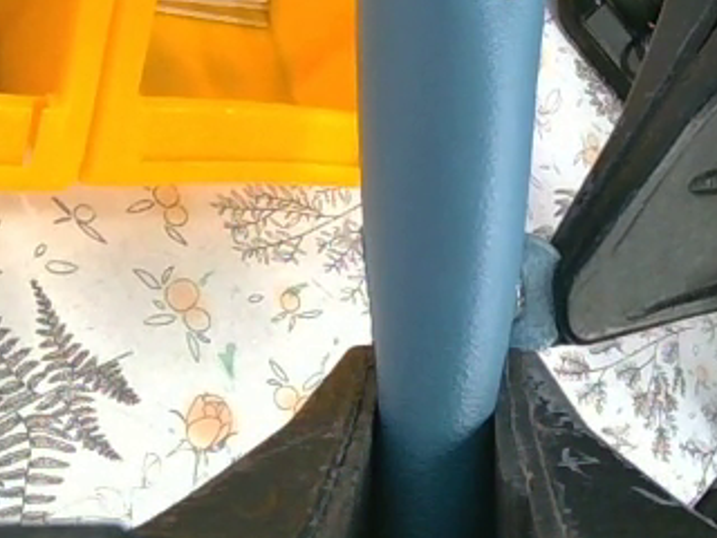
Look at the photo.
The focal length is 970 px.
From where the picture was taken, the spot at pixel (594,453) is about 0.097 m away.
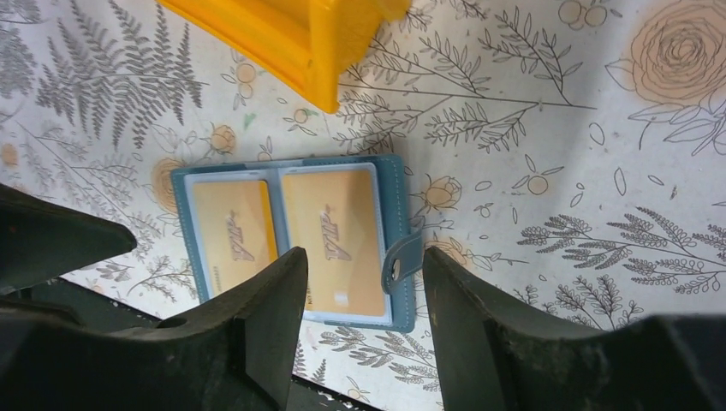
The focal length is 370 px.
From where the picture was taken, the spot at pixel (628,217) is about 0.171 m away.
